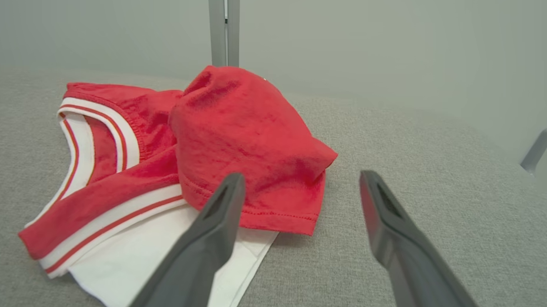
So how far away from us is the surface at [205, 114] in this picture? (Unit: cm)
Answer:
22.1 centimeters
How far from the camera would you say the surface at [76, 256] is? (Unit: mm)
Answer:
199 millimeters
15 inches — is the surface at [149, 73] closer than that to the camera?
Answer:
No
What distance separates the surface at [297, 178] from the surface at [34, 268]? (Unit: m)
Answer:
0.197 meters
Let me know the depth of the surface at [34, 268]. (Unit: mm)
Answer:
201 millimeters
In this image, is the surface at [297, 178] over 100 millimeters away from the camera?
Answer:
Yes
